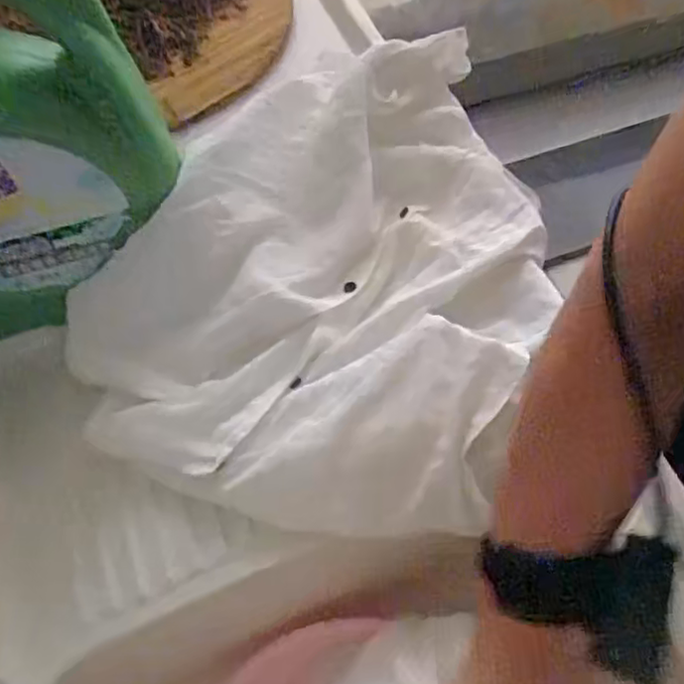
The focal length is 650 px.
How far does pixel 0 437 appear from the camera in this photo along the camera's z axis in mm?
507

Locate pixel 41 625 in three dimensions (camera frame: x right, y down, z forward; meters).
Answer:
(-0.206, 0.197, 0.456)

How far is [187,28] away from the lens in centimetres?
70.7

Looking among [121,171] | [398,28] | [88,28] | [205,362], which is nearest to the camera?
[88,28]

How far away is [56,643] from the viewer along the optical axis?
45.3 centimetres

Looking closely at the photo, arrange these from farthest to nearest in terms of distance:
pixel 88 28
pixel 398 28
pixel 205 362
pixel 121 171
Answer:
1. pixel 398 28
2. pixel 205 362
3. pixel 121 171
4. pixel 88 28

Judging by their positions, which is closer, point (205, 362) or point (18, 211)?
point (18, 211)

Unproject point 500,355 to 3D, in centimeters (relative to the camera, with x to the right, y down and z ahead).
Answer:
(11.7, 1.1, 47.2)

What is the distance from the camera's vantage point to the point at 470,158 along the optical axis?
22.91 inches

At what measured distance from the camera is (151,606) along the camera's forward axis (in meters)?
0.460

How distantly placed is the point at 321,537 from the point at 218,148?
323mm

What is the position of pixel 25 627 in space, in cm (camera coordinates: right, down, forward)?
(-21.6, 19.7, 45.4)

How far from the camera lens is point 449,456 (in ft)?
1.497

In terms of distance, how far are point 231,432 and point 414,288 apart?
0.586 ft

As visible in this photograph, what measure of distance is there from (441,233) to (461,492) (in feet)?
0.715

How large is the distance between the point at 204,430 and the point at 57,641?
17.2 centimetres

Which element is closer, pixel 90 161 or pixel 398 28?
pixel 90 161

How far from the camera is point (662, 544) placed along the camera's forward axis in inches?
12.71

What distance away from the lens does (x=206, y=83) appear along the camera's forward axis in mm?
729

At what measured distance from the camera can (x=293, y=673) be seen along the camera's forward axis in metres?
0.527

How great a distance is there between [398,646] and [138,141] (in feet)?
1.369

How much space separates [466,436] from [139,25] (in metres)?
0.536
